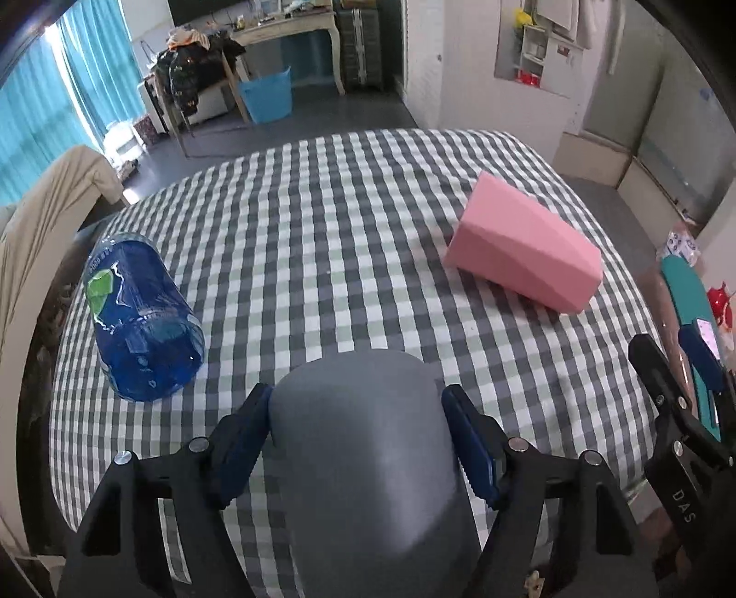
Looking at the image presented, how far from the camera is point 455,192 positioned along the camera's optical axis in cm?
22.2

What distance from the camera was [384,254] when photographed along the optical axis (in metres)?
0.194

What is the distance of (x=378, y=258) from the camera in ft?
0.632

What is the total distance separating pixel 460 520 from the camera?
0.064 m

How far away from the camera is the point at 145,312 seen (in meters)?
0.113

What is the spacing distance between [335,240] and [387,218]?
0.148ft

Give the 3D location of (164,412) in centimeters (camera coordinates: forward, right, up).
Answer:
(14.8, -12.8, -6.4)

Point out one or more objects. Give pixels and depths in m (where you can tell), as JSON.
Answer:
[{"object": "grey cup", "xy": [368, 451], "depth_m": 0.073}, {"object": "pink cup", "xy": [525, 244], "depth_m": 0.129}, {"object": "checkered table", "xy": [350, 239], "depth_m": 0.203}, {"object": "blue transparent cup", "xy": [138, 318]}]

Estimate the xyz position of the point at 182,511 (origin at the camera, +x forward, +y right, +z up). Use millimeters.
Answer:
(45, -41, -46)

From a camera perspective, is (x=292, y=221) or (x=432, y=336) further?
(x=292, y=221)

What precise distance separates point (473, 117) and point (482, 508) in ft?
3.979

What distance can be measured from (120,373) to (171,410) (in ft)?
0.173

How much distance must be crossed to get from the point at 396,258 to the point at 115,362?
0.184 meters

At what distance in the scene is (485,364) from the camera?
15.2cm

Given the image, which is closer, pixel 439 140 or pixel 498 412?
pixel 498 412

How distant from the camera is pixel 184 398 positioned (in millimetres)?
153

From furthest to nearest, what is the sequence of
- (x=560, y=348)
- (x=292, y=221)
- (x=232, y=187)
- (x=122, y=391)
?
(x=232, y=187) → (x=292, y=221) → (x=560, y=348) → (x=122, y=391)

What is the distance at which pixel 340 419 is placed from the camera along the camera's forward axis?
0.265 ft
